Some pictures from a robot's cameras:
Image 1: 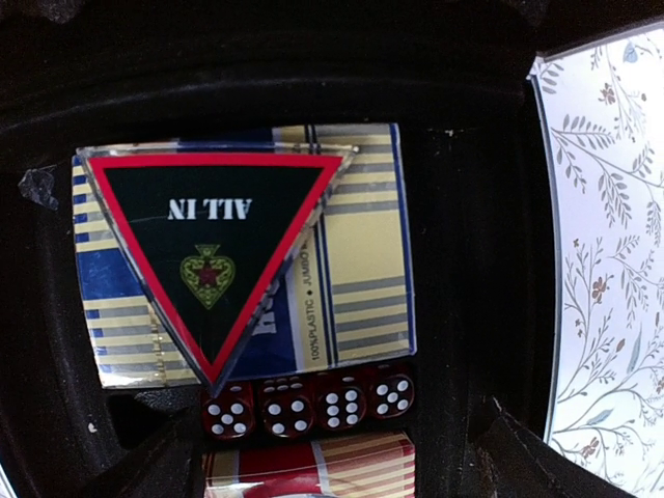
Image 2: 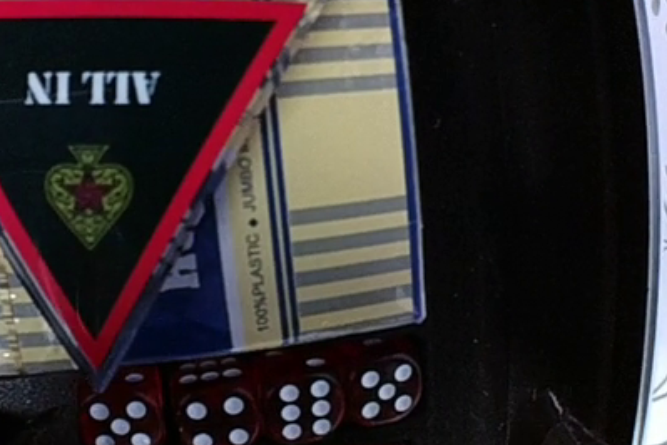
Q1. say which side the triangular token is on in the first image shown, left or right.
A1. left

